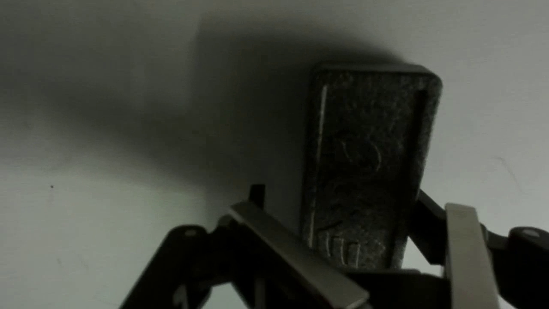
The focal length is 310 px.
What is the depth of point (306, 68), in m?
0.145
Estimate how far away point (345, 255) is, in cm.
14.8
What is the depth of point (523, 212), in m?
0.160
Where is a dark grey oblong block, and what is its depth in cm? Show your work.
Position in the image: (374, 101)
Endpoints: (305, 161), (423, 170)
Apparent size = √((423 - 305)² + (170 - 161)²) = 118 px
Actual size ≈ 4.8 cm
Depth = focal length × actual size / apparent size = 310 × 4.8 / 118 = 12.6 cm
